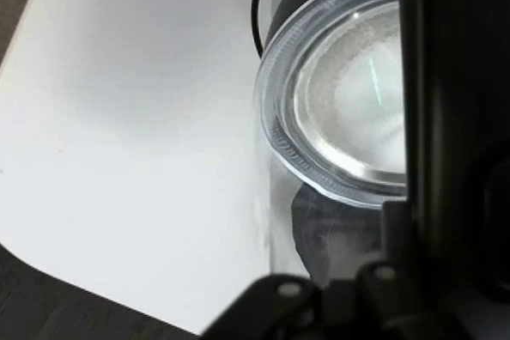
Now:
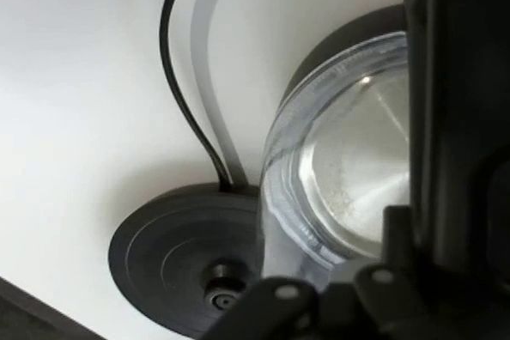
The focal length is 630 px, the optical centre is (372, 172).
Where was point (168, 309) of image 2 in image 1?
hidden
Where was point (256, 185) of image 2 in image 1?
hidden
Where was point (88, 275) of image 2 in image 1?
hidden
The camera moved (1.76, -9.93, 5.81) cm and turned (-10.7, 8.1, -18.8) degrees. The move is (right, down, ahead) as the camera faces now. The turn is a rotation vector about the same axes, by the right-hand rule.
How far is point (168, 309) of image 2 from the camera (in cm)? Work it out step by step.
Same point in image 1: hidden, so can't triangulate
Estimated depth ≈ 39.3 cm
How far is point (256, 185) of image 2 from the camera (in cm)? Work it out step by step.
Same point in image 1: hidden, so can't triangulate
Estimated depth ≈ 35.9 cm
